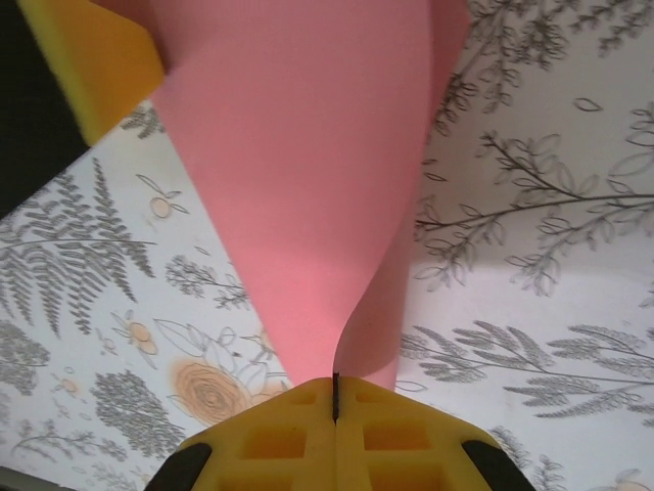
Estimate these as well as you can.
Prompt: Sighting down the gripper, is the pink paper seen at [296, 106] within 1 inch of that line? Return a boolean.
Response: false

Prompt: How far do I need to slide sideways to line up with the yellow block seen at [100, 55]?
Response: 5.5 centimeters left

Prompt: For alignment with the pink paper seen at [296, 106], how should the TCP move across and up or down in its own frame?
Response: 1.0 centimeters left and 6.0 centimeters up

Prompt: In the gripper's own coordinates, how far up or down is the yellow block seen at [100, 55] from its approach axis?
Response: 7.3 centimeters up

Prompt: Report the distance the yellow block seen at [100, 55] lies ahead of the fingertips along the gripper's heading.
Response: 3.4 centimeters

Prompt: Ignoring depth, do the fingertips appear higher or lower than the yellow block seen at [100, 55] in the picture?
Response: lower

